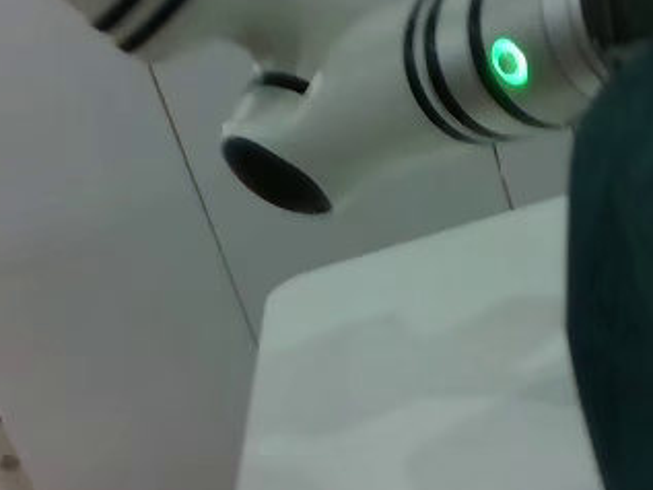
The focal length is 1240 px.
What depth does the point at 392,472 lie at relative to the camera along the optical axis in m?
0.473

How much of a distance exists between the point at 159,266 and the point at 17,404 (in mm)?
275

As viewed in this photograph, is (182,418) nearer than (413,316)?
No

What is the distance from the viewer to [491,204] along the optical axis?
1.381 meters

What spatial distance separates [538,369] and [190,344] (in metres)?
1.093

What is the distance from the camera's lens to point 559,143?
1350 millimetres

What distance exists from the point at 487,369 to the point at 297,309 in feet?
0.522

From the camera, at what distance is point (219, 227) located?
1480mm

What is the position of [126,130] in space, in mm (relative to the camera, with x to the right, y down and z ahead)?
(-225, -129, 1431)

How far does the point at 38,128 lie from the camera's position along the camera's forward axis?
1.463m

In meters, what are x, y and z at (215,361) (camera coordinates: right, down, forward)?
(-0.140, 0.147, 1.582)

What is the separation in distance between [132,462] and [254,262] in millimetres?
349

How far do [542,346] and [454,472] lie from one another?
0.096 meters

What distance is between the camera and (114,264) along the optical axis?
1536 mm

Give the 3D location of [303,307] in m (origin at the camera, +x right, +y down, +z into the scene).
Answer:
(-0.012, 0.033, 0.659)

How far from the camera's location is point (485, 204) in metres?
1.381

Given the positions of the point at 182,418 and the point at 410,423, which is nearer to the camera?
the point at 410,423

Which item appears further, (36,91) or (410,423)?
(36,91)

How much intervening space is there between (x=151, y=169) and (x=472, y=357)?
38.30 inches

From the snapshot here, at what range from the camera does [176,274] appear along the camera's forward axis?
1.535m

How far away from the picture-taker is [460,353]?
551mm
